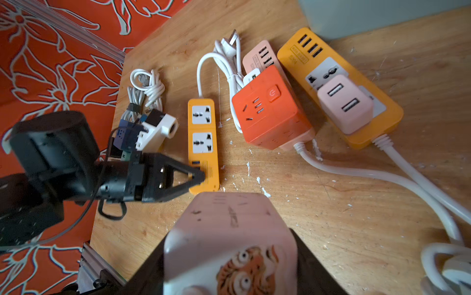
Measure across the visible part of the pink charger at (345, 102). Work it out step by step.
Actual size ≈ 4.8 cm
Opposite edges: (328, 81), (364, 125)
Apparent size = √((364 - 328)² + (125 - 81)²) = 57 px
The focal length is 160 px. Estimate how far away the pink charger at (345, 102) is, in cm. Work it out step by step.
Distance = focal length × actual size / apparent size = 160 × 4.8 / 57 = 13.5 cm
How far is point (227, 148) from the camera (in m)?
0.299
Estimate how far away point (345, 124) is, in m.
0.141
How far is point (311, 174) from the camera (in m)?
0.212
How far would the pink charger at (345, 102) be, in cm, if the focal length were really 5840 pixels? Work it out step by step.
Distance = focal length × actual size / apparent size = 5840 × 4.8 / 57 = 491.8 cm
